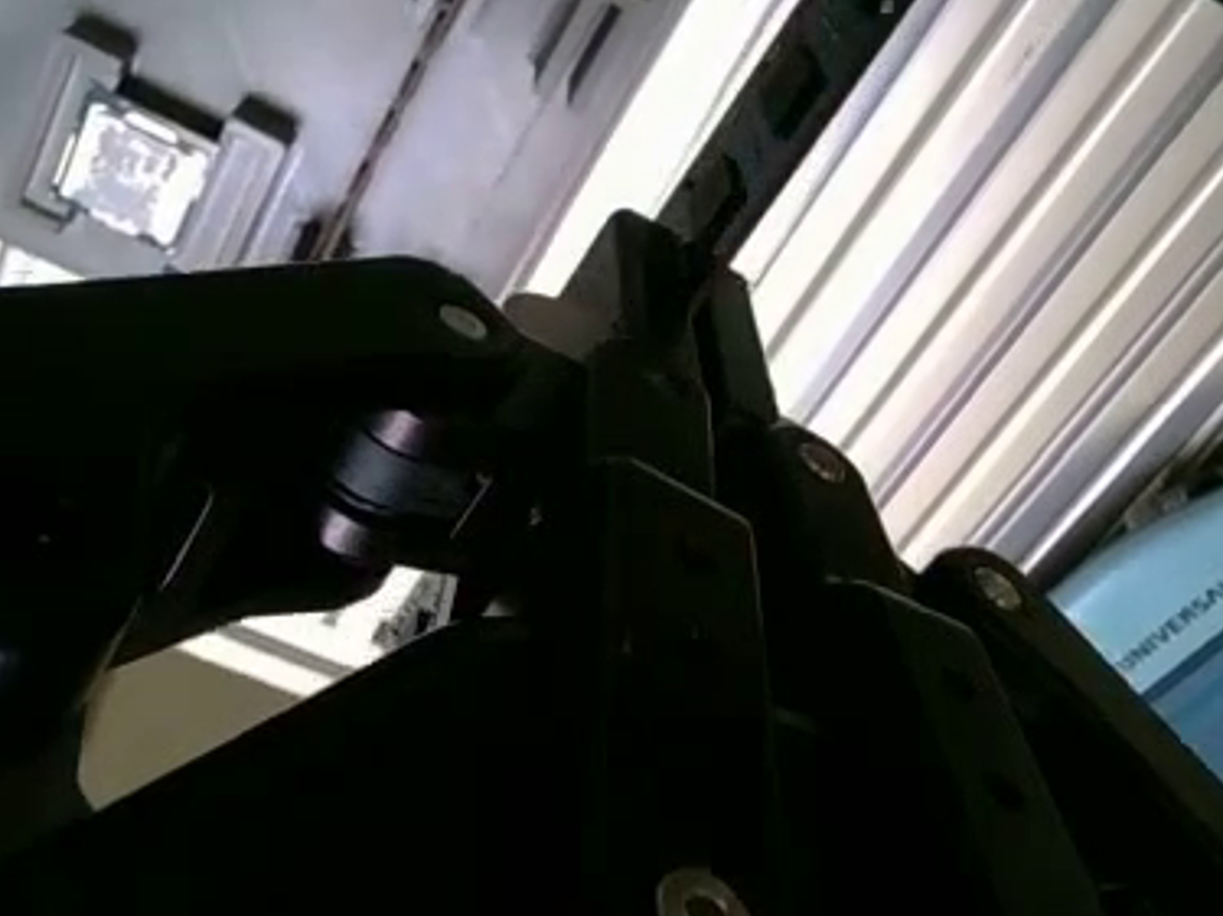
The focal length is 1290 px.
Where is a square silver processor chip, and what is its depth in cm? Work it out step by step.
Position in the image: (132, 171)
Edge pixels: (71, 144), (196, 200)
Apparent size = sqrt((196 - 71)^2 + (200 - 144)^2) = 137 px
True size: about 3.6 cm
Depth = focal length * true size / apparent size = 1290 * 3.6 / 137 = 33.9 cm
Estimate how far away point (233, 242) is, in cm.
36.7
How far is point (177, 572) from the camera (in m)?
0.093
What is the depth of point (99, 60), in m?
0.340
